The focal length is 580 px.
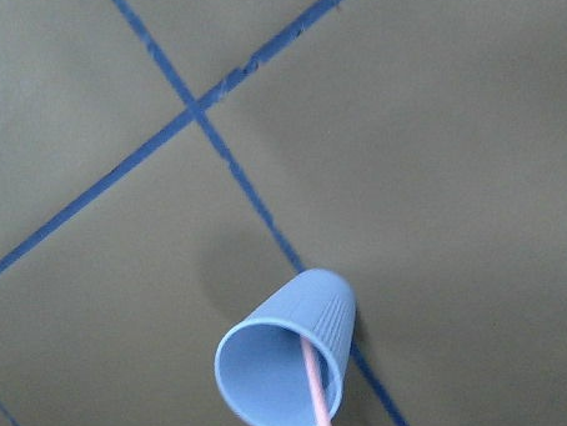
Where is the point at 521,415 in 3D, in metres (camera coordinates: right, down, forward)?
(0.176, 0.150, 0.422)

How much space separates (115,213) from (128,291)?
73mm

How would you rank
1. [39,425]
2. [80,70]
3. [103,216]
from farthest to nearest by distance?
[39,425], [103,216], [80,70]

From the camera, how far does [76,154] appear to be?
481mm

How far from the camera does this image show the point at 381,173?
40.1 centimetres

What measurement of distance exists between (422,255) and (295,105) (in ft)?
0.455

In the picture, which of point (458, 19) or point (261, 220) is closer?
point (458, 19)

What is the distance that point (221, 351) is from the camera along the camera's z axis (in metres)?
0.362

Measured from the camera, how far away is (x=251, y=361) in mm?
399

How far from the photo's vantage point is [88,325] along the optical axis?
0.539 metres

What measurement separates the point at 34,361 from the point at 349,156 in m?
0.395

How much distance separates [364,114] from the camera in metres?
0.393

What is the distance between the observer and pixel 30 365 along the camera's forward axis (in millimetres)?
582

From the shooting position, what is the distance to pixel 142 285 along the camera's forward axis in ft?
1.648

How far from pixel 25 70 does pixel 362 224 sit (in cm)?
29.8

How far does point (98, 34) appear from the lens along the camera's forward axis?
1.444 ft

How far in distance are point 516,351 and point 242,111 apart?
0.261 metres

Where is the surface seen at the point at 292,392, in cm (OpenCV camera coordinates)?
(0.7, 12.5, 39.5)

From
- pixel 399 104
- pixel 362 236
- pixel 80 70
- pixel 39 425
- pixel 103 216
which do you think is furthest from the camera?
pixel 39 425

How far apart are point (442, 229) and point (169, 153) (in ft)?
0.701

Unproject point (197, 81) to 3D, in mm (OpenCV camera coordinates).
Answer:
(-62, -95, 426)

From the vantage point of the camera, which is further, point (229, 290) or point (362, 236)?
point (229, 290)

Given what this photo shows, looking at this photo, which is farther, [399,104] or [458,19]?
[399,104]
